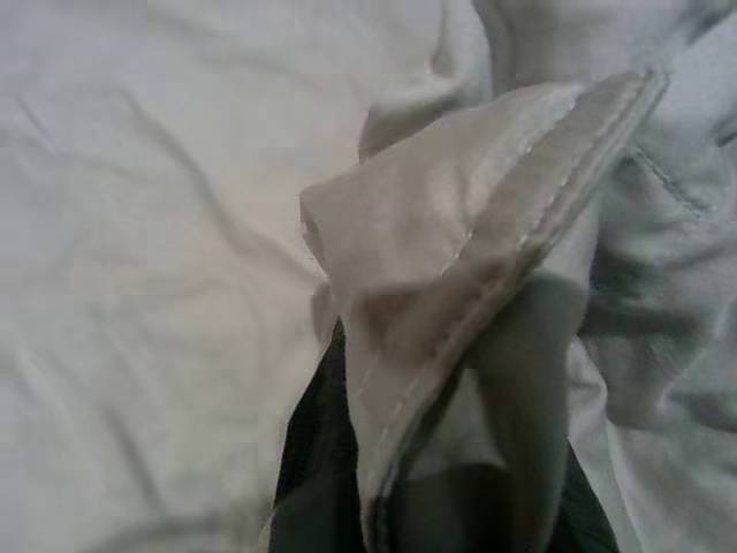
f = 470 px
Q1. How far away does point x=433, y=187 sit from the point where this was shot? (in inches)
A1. 2.5 inches

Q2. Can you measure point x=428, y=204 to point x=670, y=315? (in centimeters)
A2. 5.6 centimeters

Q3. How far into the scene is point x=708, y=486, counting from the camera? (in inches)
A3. 3.7 inches

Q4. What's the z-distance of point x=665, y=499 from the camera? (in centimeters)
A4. 9.3 centimeters

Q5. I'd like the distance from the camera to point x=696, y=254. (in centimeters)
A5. 8.1 centimeters

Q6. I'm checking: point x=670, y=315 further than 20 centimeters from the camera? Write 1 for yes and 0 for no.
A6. 0

